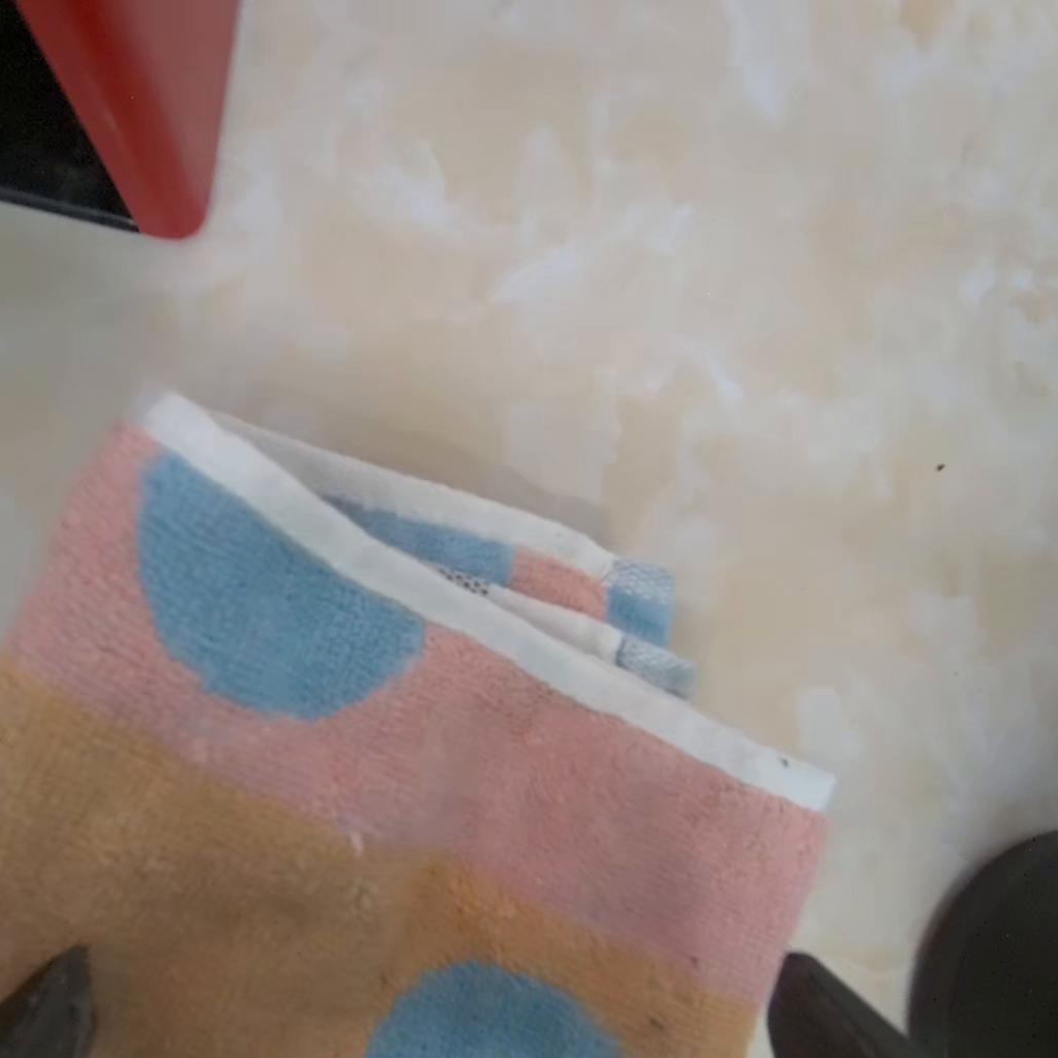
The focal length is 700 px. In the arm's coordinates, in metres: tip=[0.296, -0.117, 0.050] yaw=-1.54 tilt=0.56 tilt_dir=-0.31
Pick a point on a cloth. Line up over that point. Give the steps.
Cloth: pixel (420, 872)
Where the gripper would land: (423, 967)
Gap right in the image ≈ -0.001 m
Gap up in the image ≈ 0.014 m
Image right, in the arm's axes = (cos(yaw), sin(yaw)) = (cos(-1.54), sin(-1.54)) = (0.031, -1.000)
Image up, in the arm's axes = (-sin(yaw), cos(yaw)) = (1.000, 0.031)
Move = gap right * image right + gap up * image up = -0.001 * (0.031, -1.000) + 0.014 * (1.000, 0.031) = (0.014, 0.001) m
Goal = tip + move = (0.296, -0.117) + (0.014, 0.001) = (0.310, -0.116) m
Distance to move = sqrt(0.014^2 + 0.001^2) = 0.014 m
Lined up already (within 0.02 m)? 0.014 < 0.02, so yes
